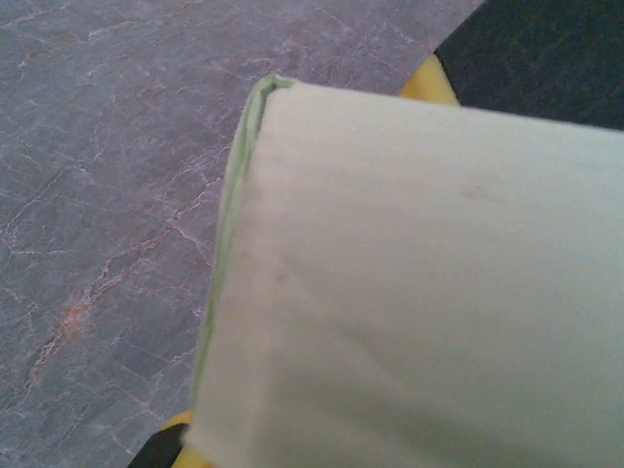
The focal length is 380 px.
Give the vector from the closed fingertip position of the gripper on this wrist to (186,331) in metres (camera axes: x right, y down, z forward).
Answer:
(-0.055, 0.009, 0.079)

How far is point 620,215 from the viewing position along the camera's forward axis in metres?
0.052

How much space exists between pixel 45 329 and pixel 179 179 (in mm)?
98

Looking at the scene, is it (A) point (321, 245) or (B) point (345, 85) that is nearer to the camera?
(A) point (321, 245)

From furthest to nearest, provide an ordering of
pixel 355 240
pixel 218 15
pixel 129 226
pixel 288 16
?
pixel 288 16 → pixel 218 15 → pixel 129 226 → pixel 355 240

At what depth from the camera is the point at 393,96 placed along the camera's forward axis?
305 mm

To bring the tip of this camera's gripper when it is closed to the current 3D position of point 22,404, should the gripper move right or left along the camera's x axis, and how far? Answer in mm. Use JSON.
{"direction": "left", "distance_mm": 110}

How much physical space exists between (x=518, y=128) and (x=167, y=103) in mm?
235

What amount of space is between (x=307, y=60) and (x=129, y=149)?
0.527 feet

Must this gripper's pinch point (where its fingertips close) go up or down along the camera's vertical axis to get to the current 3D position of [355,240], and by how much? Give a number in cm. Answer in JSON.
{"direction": "up", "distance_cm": 3.4}

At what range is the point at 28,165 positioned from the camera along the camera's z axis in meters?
0.200

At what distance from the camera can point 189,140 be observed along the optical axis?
0.233 m

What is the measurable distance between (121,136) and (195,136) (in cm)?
4.2

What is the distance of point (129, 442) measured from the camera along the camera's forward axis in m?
0.146

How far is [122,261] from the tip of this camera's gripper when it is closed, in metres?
0.129

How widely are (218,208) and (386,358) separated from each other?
0.176 m

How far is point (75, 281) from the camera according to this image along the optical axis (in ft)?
0.570

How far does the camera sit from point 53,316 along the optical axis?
0.537ft

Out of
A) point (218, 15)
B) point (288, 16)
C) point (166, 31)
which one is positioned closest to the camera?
point (166, 31)

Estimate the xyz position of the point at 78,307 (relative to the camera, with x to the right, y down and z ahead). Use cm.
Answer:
(-10.1, 3.2, 16.8)

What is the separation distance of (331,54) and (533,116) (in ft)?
0.956

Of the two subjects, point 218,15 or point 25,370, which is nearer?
point 25,370

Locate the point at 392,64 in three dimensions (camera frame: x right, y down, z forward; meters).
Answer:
(0.073, -0.146, 0.328)

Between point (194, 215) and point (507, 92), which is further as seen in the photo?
point (194, 215)

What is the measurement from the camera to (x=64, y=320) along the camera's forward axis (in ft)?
0.537

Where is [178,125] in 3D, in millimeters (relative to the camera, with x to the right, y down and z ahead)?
(-80, -68, 238)

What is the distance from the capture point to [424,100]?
0.062 metres
